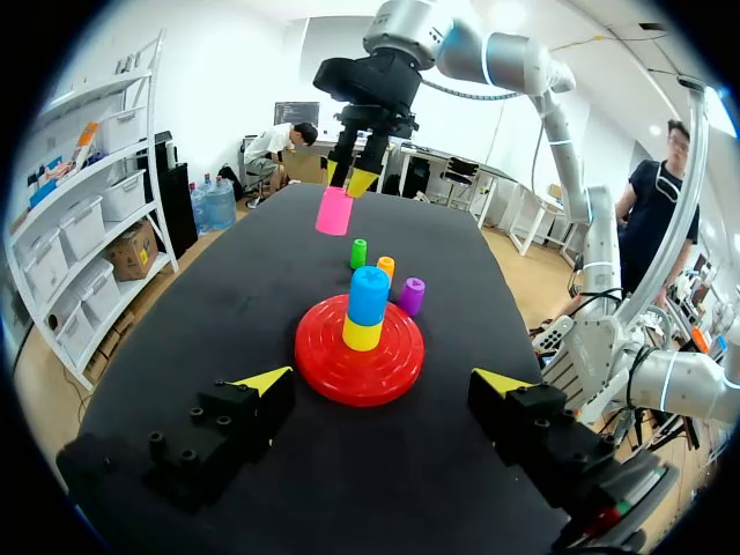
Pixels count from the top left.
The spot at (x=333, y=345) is 2.4 centimeters above the table.
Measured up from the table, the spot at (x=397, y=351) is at 2.3 centimeters.
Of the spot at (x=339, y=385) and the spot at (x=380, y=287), the spot at (x=380, y=287) is higher.
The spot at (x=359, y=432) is 0.0 centimeters above the table.
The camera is 27.0 centimeters above the table.
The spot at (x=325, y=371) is 2.3 centimeters above the table.
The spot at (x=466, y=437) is 0.0 centimeters above the table.
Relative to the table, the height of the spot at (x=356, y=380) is 2.2 centimeters.
